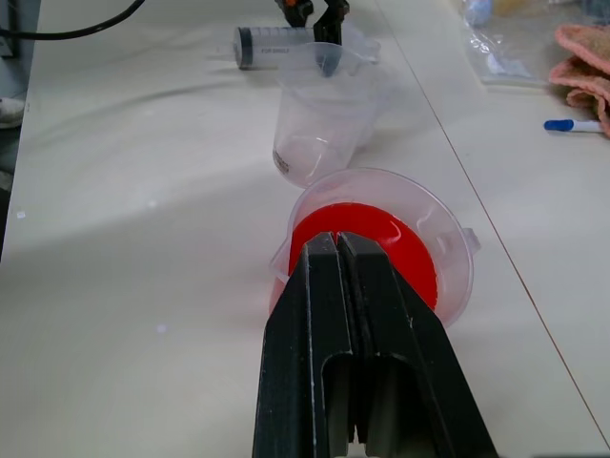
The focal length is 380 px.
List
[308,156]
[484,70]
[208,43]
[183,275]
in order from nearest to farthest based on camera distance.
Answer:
1. [183,275]
2. [308,156]
3. [208,43]
4. [484,70]

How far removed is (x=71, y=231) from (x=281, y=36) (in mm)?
253

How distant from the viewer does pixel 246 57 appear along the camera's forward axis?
358 mm

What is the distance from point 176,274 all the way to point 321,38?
26.3cm

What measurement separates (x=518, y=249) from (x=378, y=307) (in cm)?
32.3

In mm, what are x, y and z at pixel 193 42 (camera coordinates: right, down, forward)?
(-109, -189, 380)

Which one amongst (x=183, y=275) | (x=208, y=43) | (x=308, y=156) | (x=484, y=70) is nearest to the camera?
(x=183, y=275)

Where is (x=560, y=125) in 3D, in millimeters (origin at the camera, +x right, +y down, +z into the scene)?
(299, -118, 428)

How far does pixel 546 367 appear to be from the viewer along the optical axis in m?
0.280

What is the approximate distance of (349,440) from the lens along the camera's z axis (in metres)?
0.066

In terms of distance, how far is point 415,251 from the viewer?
0.207 m

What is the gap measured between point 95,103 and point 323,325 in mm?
342

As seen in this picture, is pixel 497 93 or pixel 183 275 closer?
pixel 183 275

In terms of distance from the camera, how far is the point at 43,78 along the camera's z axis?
327 mm

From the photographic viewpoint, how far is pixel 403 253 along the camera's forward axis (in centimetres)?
20.7

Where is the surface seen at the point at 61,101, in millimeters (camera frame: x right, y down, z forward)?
(-206, -108, 318)

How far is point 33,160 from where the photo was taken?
11.27 inches

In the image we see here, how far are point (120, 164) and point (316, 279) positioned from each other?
278mm

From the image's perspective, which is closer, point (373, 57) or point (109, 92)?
point (109, 92)

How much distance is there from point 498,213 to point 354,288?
0.330m

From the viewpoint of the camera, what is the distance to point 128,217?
0.276 m

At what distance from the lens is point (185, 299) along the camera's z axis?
9.95 inches

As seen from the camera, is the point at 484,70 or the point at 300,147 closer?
the point at 300,147
